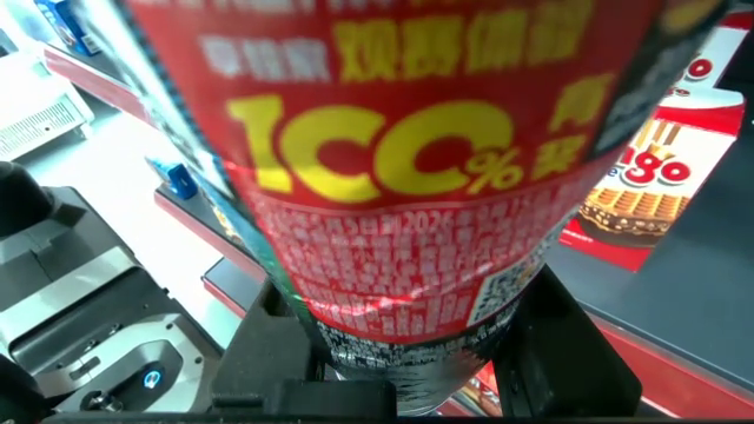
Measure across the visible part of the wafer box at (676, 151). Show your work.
Actual size ≈ 13.7 cm
Opposite edges: (595, 255), (725, 90)
Size in pixels = sqrt((725 - 595)^2 + (255 - 90)^2) = 210 px
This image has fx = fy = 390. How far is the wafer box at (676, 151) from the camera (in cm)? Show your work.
Depth = focal length * actual size / size in pixels = 390 * 13.7 / 210 = 25.4 cm
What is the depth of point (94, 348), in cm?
40.3
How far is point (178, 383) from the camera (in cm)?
37.9
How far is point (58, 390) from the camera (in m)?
0.36
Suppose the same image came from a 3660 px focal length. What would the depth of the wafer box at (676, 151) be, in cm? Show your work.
Depth = focal length * actual size / size in pixels = 3660 * 13.7 / 210 = 238.8 cm
